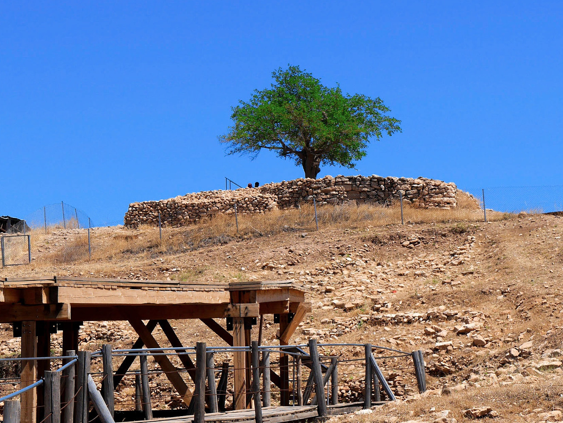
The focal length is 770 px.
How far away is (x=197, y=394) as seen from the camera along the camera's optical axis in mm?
11064

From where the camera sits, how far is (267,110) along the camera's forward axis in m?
43.7

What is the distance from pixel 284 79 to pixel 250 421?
119 feet

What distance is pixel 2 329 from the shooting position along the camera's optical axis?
2469 centimetres

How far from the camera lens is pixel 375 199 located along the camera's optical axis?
36.1 meters

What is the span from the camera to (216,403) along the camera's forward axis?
12.7 meters

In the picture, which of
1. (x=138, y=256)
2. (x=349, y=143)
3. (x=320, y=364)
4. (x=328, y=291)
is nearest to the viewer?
(x=320, y=364)

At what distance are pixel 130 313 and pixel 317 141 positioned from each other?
3040 cm

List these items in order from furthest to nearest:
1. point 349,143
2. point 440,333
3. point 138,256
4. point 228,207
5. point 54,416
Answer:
point 349,143 > point 228,207 > point 138,256 > point 440,333 > point 54,416

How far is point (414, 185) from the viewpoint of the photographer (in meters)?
35.9

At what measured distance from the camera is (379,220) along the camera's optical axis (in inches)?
1282

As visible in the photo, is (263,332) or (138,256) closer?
(263,332)

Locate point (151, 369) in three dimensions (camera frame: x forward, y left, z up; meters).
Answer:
(21.13, 3.55, -4.31)

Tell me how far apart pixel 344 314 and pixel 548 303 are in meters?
6.16

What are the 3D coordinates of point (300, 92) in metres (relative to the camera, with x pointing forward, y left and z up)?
(45.42, -1.11, 6.97)

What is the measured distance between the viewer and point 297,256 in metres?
28.4

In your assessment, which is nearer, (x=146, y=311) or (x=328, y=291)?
(x=146, y=311)

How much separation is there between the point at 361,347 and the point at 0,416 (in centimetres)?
1022

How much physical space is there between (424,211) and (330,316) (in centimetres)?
1147

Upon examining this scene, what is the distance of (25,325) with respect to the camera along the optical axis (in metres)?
12.2

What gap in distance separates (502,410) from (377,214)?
73.4 ft

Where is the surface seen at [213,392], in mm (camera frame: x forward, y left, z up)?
(12771, 1129, -3013)

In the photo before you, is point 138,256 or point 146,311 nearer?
point 146,311
